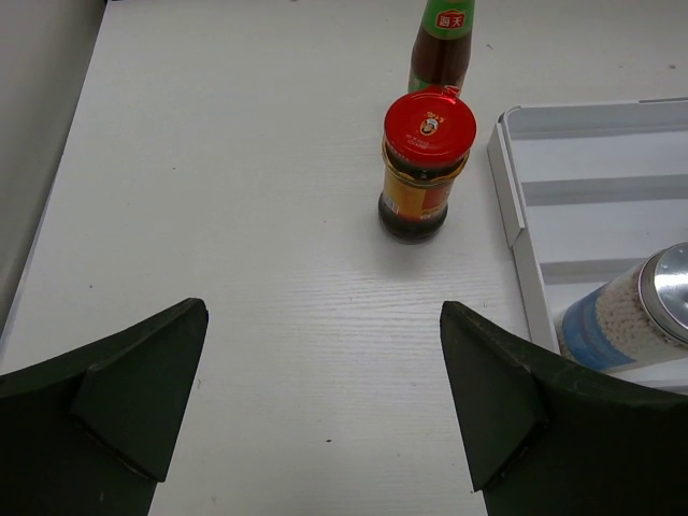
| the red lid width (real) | 6.4 cm. |
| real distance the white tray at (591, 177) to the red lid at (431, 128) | 22.4 cm. |
